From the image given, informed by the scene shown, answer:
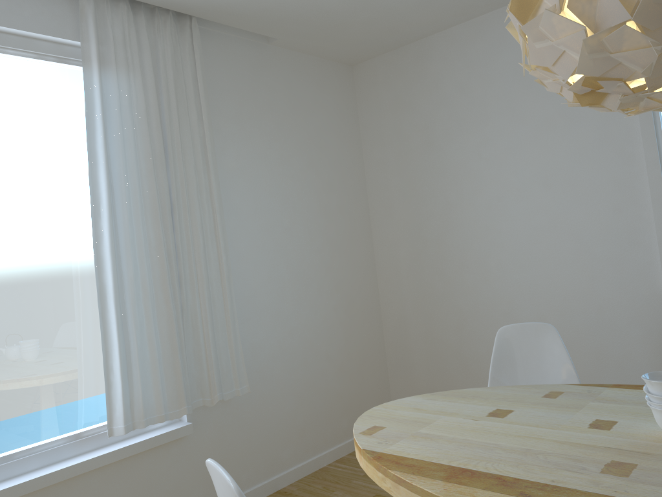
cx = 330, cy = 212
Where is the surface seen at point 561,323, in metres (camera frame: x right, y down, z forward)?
(1.34, 0.65, 3.33)

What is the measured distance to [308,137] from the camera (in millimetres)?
3876

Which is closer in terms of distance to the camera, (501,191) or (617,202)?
(617,202)

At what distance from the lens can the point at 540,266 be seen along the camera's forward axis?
3.41m

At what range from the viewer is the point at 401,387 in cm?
411

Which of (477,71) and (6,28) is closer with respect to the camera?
(6,28)

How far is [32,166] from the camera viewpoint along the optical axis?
2617 mm

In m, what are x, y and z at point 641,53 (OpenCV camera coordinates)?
(0.69, -0.35, 1.28)

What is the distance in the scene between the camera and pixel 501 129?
355cm

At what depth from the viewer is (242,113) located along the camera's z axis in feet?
11.4

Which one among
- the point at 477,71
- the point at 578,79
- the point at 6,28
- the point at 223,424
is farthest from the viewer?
the point at 477,71

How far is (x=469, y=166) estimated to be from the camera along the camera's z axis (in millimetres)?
3708

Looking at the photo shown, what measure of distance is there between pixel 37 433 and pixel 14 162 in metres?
1.19

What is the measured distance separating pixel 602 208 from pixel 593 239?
0.60 feet

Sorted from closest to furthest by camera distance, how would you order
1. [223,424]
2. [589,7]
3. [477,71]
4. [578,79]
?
[589,7] < [578,79] < [223,424] < [477,71]

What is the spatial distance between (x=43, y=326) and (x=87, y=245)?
1.37 feet

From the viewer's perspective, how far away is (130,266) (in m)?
2.70

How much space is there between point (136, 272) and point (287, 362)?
118 cm

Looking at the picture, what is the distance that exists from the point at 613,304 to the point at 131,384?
2.54 m

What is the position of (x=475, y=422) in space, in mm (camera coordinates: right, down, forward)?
(466, 679, 1846)

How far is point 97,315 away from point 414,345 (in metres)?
2.18

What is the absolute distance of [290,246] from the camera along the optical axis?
3619mm

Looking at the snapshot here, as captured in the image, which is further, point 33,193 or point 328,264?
point 328,264
